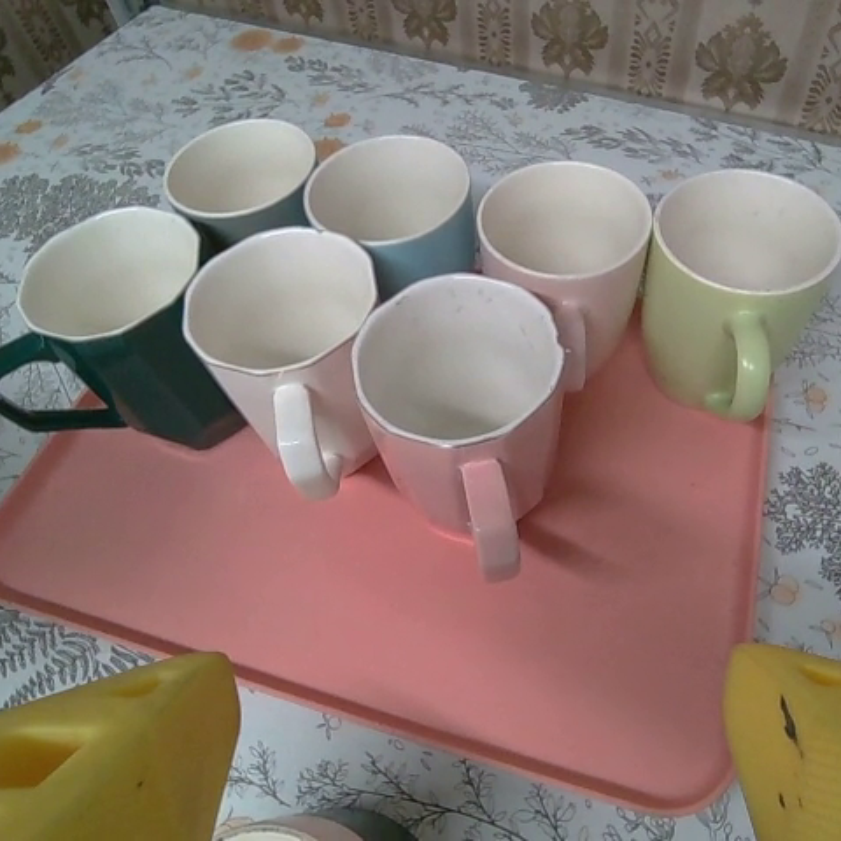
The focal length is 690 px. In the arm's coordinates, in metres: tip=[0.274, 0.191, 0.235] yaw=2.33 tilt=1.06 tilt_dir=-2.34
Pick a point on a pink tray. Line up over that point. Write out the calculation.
Pink tray: at (430, 631)
Where the gripper would land: (520, 829)
Gap right in the picture ≈ -0.037 m
Gap up in the picture ≈ 0.080 m
Picture right, in the arm's axes = (cos(yaw), sin(yaw)) = (cos(2.33), sin(2.33)) = (-0.688, 0.725)
Picture up, in the arm's axes = (-sin(yaw), cos(yaw)) = (-0.725, -0.688)
Move = gap right × picture right + gap up × picture up = -0.037 × (-0.688, 0.725) + 0.080 × (-0.725, -0.688) = (-0.033, -0.082) m
Goal = tip + move = (0.274, 0.191) + (-0.033, -0.082) = (0.241, 0.109) m
Length of the move = √((-0.033)² + (-0.082)²) = 0.088 m
Lined up already (within 0.02 m)? 0.088 ≥ 0.02, so no
